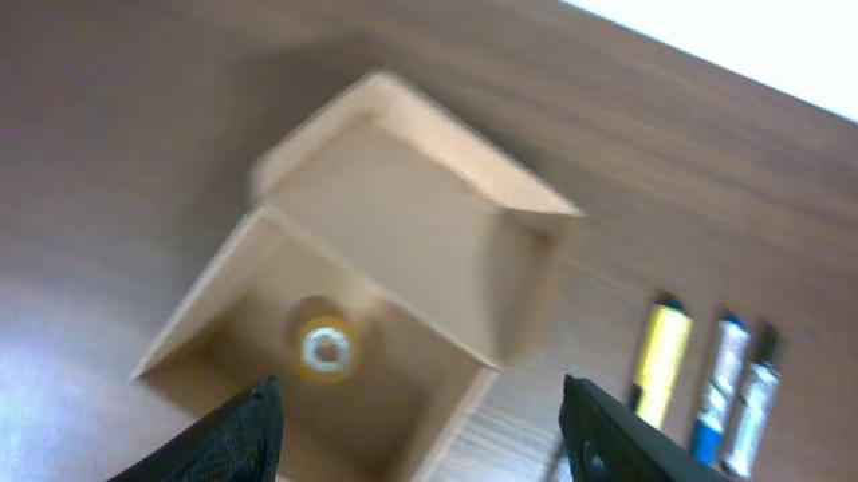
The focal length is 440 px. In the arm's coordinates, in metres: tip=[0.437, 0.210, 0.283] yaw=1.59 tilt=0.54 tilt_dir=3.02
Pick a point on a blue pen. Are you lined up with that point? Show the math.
Blue pen: pixel (733, 336)
Where the gripper would land: (398, 312)
Gap right in the picture ≈ 0.305 m
Gap up in the picture ≈ -0.021 m
Picture right, in the arm's axes = (cos(yaw), sin(yaw)) = (cos(1.59), sin(1.59)) = (-0.019, 1.000)
Picture up, in the arm's axes = (-sin(yaw), cos(yaw)) = (-1.000, -0.019)
Move = gap right * picture right + gap up * picture up = 0.305 * (-0.019, 1.000) + (-0.021) * (-1.000, -0.019) = (0.015, 0.305) m
Target = tip + move = (0.437, 0.210) + (0.015, 0.305) = (0.452, 0.515) m
Length of the move = sqrt(0.015^2 + 0.305^2) = 0.305 m
Lined up (within 0.02 m)? 0.305 >= 0.02, so no
